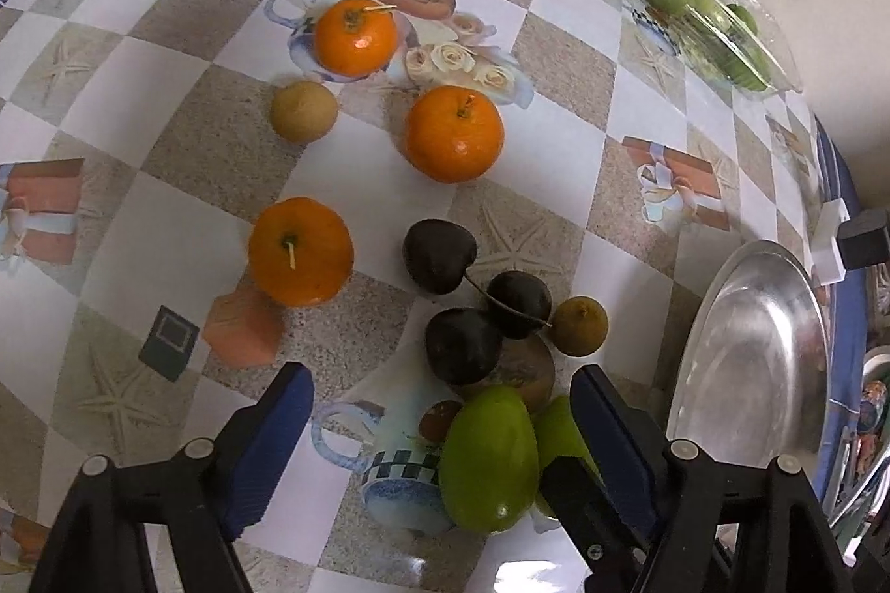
Would 'it's to the right of the large orange at pixel (456, 130)' be a correct hint for locating the small tan fruit at pixel (303, 112) in this photo?
[A] no [B] yes
Answer: A
Suppose the photo is turned upside down. Does the smaller orange at pixel (354, 36) end up nearer the bottom than the green fruit at pixel (488, 465)?
[A] yes [B] no
Answer: A
Is it wrong to say the smaller orange at pixel (354, 36) isn't to the left of the green fruit at pixel (488, 465)?
[A] yes [B] no
Answer: A
If one person said the green fruit at pixel (488, 465) is left of the smaller orange at pixel (354, 36) and another said the smaller orange at pixel (354, 36) is left of the green fruit at pixel (488, 465), which claim would be right, the second claim or the first claim?
[A] the first claim [B] the second claim
Answer: B
After turning this image 90 degrees to the left, is the small tan fruit at pixel (303, 112) in the top or bottom half?
[A] bottom [B] top
Answer: A
